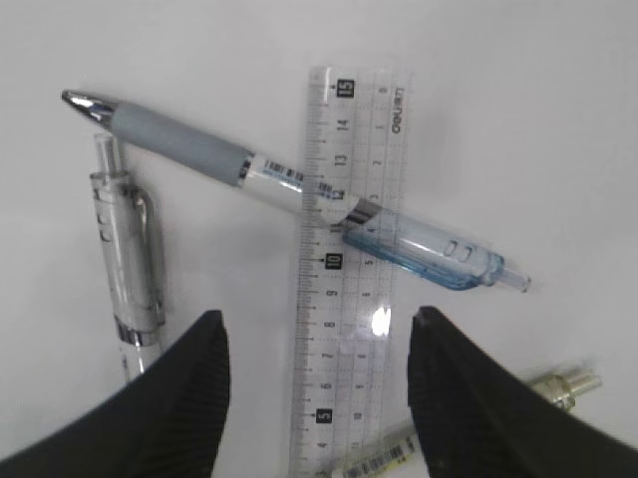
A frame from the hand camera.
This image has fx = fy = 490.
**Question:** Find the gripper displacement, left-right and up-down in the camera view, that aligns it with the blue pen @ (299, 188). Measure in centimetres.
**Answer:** 0.4 left, then 2.1 up

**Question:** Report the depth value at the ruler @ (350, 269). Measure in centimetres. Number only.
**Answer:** 15.5

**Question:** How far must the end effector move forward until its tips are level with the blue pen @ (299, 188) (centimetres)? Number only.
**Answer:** 3.8

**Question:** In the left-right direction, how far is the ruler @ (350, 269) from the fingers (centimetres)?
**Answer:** 1.2 right

